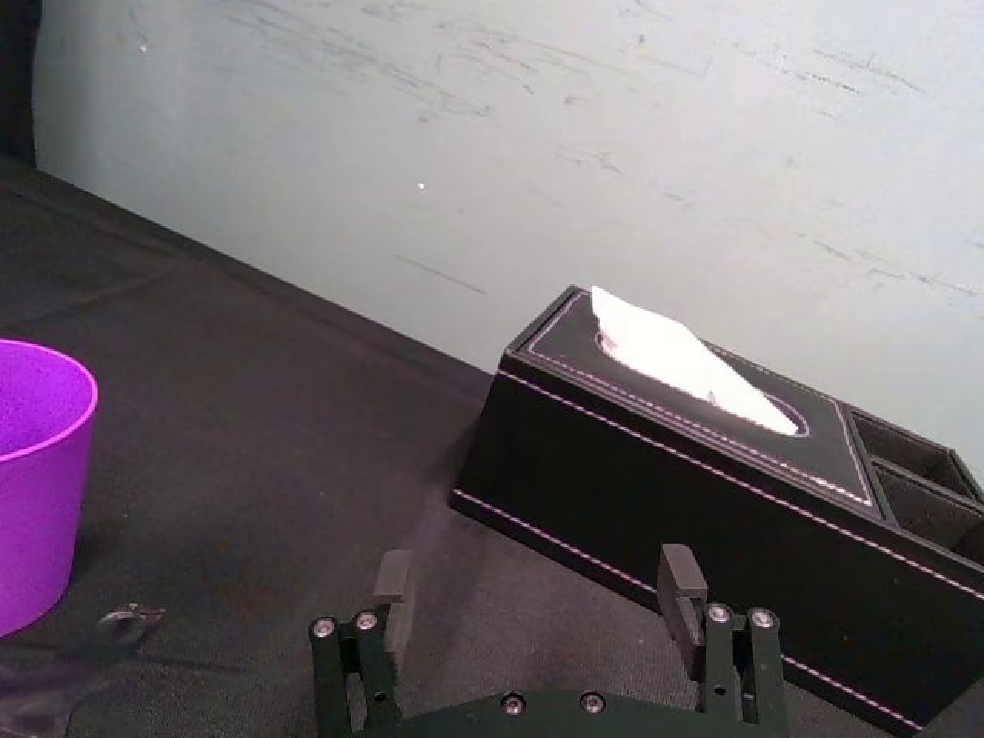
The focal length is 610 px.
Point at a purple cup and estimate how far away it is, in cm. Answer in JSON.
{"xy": [29, 477], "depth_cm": 16.4}
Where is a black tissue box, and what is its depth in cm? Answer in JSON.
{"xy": [692, 509], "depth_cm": 26.5}
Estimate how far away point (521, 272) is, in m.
0.68
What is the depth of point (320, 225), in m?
0.75
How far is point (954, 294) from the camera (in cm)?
54.6
